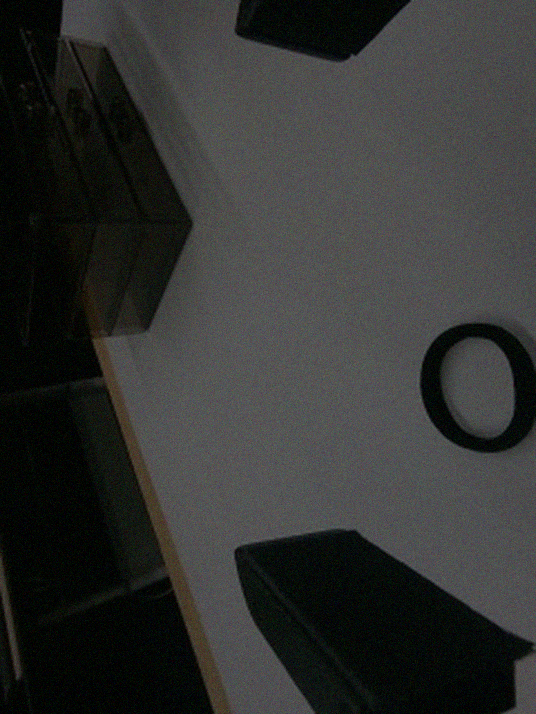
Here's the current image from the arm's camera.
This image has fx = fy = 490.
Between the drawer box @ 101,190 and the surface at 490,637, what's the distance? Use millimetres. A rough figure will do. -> Approximately 330 millimetres.
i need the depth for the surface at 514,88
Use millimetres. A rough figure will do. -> I'd estimate 152 millimetres.
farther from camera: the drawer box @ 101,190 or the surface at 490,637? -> The drawer box @ 101,190, I'd say.
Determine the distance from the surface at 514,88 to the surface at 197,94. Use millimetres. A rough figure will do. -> Somewhere around 224 millimetres.
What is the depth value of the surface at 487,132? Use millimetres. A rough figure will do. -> The surface at 487,132 sits about 161 millimetres away.
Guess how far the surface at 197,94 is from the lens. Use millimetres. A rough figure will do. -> About 314 millimetres from the camera.
